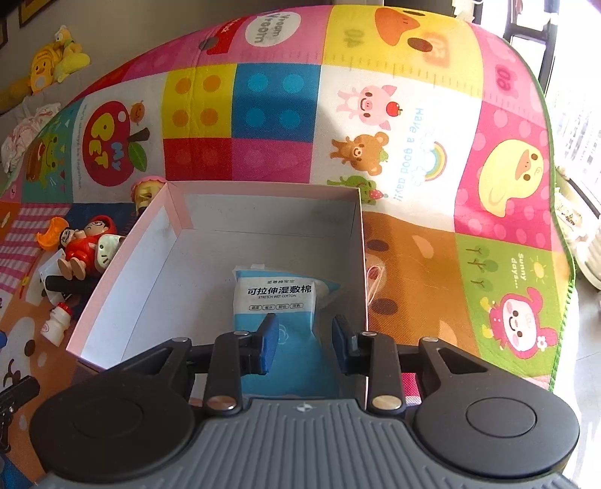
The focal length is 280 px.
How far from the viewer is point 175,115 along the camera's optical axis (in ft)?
0.98

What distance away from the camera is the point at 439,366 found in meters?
0.07

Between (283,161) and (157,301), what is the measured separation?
21.5 cm

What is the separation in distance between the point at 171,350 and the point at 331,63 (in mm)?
318

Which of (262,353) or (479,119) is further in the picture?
(479,119)

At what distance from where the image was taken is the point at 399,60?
10.04 inches

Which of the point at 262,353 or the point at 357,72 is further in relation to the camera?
the point at 357,72

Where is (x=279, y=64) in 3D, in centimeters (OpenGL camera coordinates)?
(-2.9, 21.9, -27.1)

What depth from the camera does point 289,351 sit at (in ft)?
0.53

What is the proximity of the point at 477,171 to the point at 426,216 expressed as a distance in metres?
0.10

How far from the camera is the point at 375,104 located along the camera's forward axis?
282mm

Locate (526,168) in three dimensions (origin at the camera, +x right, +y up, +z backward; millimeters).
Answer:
(319, 122, -295)

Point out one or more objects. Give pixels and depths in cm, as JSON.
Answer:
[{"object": "wipes pack", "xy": [280, 301], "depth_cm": 19.2}, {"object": "colourful play mat", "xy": [413, 113], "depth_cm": 28.1}, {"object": "box", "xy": [124, 263], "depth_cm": 19.9}]

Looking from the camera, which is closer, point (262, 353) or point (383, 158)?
point (262, 353)

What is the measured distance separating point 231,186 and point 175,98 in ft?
0.55

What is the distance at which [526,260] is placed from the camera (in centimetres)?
31.6

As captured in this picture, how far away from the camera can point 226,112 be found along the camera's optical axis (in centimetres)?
29.7

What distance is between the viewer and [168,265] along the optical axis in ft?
0.88
